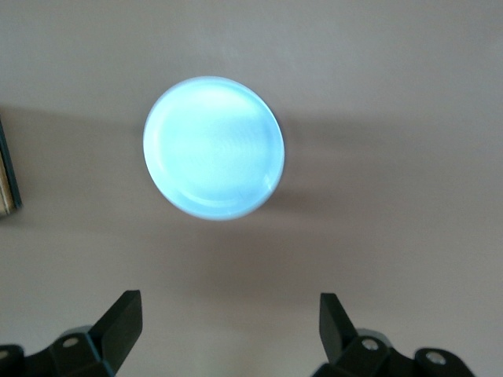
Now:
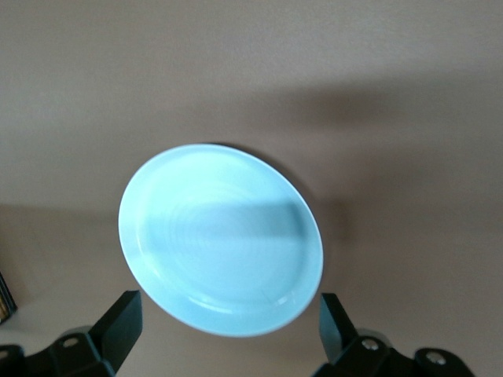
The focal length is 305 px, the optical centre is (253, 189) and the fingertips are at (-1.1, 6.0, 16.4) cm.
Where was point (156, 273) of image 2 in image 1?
[165, 172]
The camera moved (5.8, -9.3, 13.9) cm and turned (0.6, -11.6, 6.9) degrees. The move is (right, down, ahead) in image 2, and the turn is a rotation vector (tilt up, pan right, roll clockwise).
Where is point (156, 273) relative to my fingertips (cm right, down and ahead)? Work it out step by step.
Same point in image 1: (165, 172)
Lens distortion: small
With the camera's turn undone = (165, 172) rotated by (-0.6, 11.6, -6.9) degrees = (228, 182)
Disparity in y = 182 − 273 = -91 px
Pixels from centre = 182 − 189 = -7 px
Depth = (focal length × move down − pixels from centre × move ahead) / disparity = (305 × (-9.3) − (-7) × 13.9) / (-91) = (-2836.5 − (-97.3)) / (-91) = -2739.2 / (-91) = 30.1 cm
Right of the camera = (x − centre x) × depth / focal length = (156 − 253) × 30.1 / 305 = -9.6 cm
Down from the camera = (y − centre y) × depth / focal length = (273 − 189) × 30.1 / 305 = 8.3 cm
From the fingertips = (right, down, depth) − fingertips = (-9.6, 8.3, 30.1) − (-1.1, 6.0, 16.4) = (-8.5, 2.3, 13.7) cm
If I closed now, would that point be between the fingertips? no
